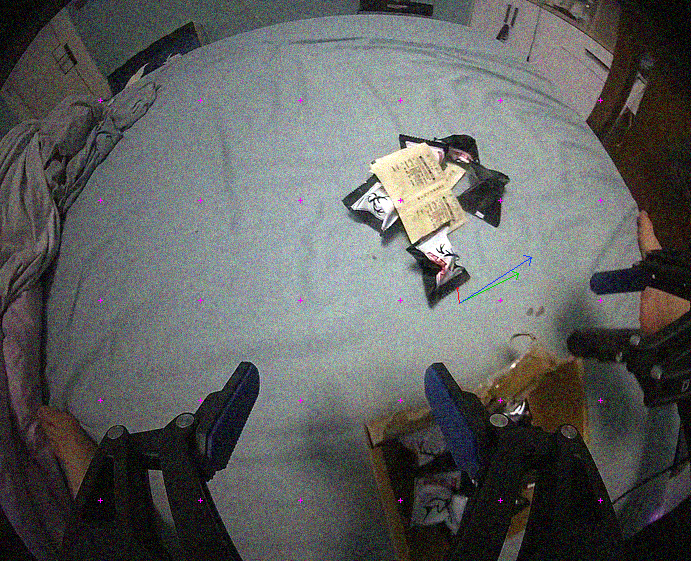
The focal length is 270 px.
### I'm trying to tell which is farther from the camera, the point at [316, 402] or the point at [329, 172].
The point at [329, 172] sits farther back.

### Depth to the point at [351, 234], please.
0.257 metres or so.

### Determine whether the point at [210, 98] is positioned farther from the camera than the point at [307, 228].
yes

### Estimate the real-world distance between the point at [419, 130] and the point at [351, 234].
They're about 0.190 metres apart.

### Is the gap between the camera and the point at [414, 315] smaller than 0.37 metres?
yes

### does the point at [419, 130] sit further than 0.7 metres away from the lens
no

